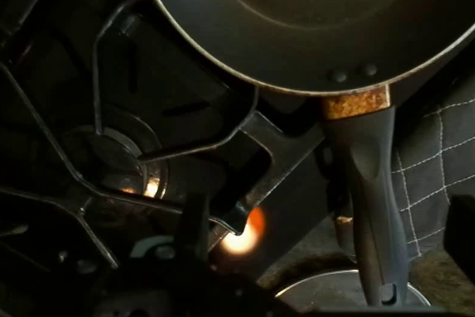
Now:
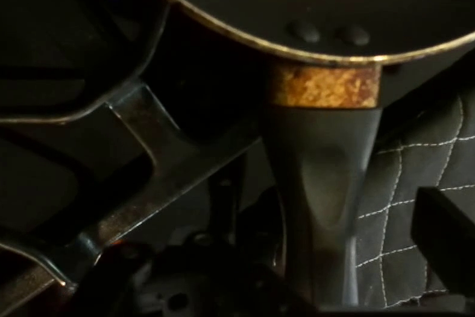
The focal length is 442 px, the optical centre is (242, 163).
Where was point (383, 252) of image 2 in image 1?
[446, 184]
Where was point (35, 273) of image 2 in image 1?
[216, 230]
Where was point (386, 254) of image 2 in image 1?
[448, 185]
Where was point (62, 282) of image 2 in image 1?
[233, 232]
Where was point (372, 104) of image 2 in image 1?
[387, 105]
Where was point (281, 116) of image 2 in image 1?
[333, 125]
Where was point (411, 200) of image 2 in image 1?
[456, 146]
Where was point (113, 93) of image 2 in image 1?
[240, 124]
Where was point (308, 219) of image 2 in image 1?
[360, 177]
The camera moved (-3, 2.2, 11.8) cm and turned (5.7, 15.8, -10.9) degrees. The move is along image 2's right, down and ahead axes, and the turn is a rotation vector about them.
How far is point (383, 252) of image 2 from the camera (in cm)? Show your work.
Match in image 1: (446, 184)
Lens distortion: small
Without the rotation = (446, 184) rotated by (-5.7, -15.8, 10.9) degrees = (303, 250)
Parallax in x = 303 − 383 = -80 px
Pixels from centre = 303 − 242 = 61 px
Depth = (focal length × move right − pixels from centre × move ahead) ÷ parallax = (442 × (-3) − 61 × 11.8) ÷ (-80) = (-1326 − 719.8) ÷ (-80) = -2045.8 ÷ (-80) = 25.6 cm
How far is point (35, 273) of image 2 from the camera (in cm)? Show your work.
Match in image 1: (216, 230)
Lens distortion: small
Without the rotation = (216, 230) rotated by (-5.7, -15.8, 10.9) degrees = (69, 262)
Parallax in x = 69 − 35 = 34 px
Pixels from centre = 69 − 242 = -173 px
Depth = (focal length × move right − pixels from centre × move ahead) ÷ parallax = (442 × (-3) − (-173) × 11.8) ÷ 34 = (-1326 − (-2041.4)) ÷ 34 = 715.4 ÷ 34 = 21.0 cm
